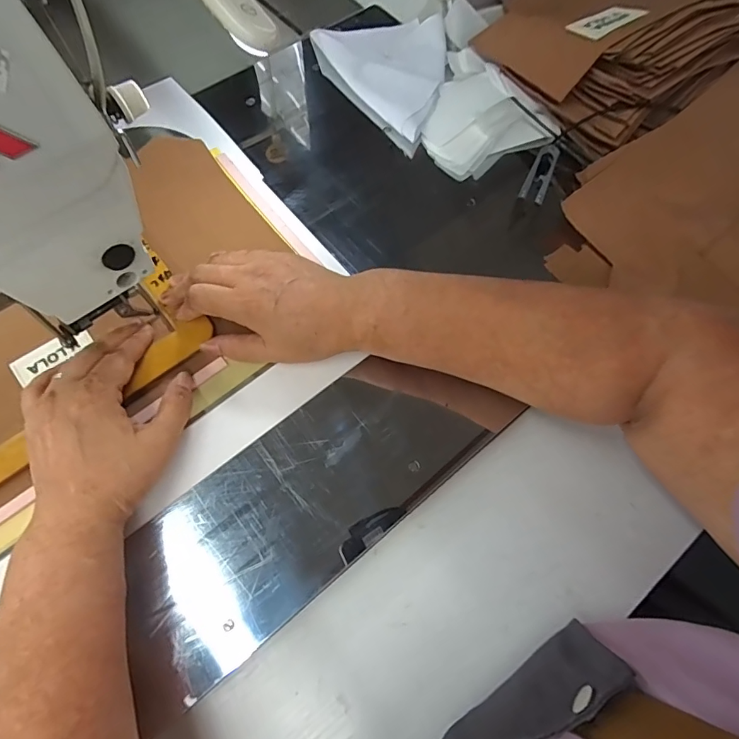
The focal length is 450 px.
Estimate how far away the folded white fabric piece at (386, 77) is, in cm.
48.8
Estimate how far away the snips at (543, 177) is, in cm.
43.6
